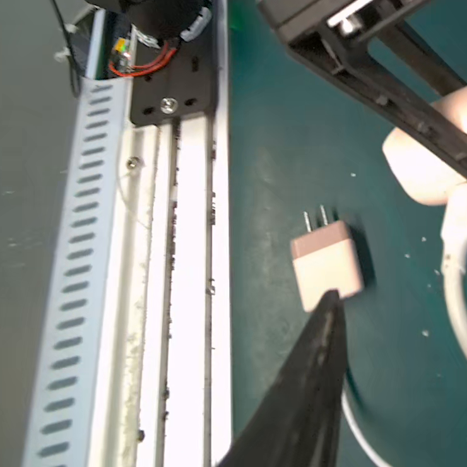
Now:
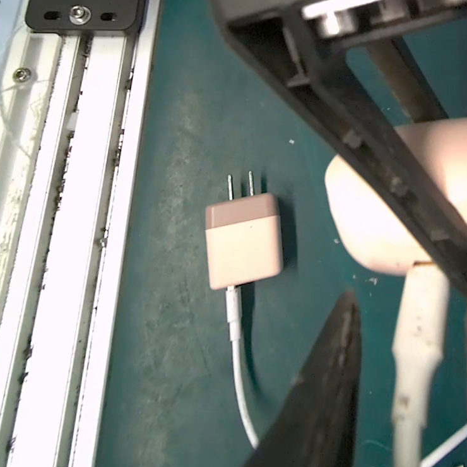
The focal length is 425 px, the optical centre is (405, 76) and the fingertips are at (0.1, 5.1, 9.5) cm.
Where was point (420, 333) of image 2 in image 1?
[460, 221]
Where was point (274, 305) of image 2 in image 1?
[362, 323]
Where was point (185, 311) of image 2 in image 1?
[287, 338]
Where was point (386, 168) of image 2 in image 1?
[410, 116]
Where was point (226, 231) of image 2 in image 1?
[309, 258]
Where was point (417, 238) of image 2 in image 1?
[448, 164]
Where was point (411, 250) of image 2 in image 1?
[449, 179]
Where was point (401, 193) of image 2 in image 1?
[425, 130]
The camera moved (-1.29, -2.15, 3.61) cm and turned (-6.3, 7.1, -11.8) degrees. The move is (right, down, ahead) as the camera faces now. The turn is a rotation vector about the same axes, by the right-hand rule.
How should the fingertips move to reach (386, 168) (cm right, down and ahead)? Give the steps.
Match in image 1: (410, 116)
Lens distortion: small
With the camera's turn undone = (410, 116) rotated by (6.3, -7.1, 11.8) degrees = (354, 64)
Parallax in y = 64 - 168 = -104 px
Pixels from centre = 64 - 76 = -12 px
Depth = (focal length * move down - pixels from centre * move ahead) / parallax = (425 * (-2.15) - (-12) * 3.61) / (-104) = (-913.75 - (-43.32)) / (-104) = -870.43 / (-104) = 8.4 cm
Right of the camera = (x - centre x) * depth / focal length = (386 - 405) * 8.4 / 425 = -0.4 cm
Down from the camera = (y - centre y) * depth / focal length = (168 - 76) * 8.4 / 425 = 1.8 cm
From the fingertips = (right, down, depth) - fingertips = (-0.4, 1.8, 8.4) - (0.1, 5.1, 9.5) = (-0.5, -3.3, -1.1) cm
Is that point where the fingertips would close? no
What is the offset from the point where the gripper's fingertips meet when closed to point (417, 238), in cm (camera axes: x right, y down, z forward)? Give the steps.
Match in image 1: (448, 164)
Lens distortion: small
With the camera's turn undone = (448, 164) rotated by (6.3, -7.1, 11.8) degrees = (381, 118)
Parallax in y = 118 - 238 = -120 px
Pixels from centre = 118 - 76 = 42 px
Depth = (focal length * move down - pixels from centre * move ahead) / parallax = (425 * (-2.15) - 42 * 3.61) / (-120) = (-913.75 - 151.62) / (-120) = -1065.37 / (-120) = 8.9 cm
Right of the camera ~ 0.2 cm
Down from the camera ~ 3.2 cm
From the fingertips = (right, down, depth) - fingertips = (0.2, 3.2, 8.9) - (0.1, 5.1, 9.5) = (0.1, -1.9, -0.6) cm
Is that point where the fingertips would close? no
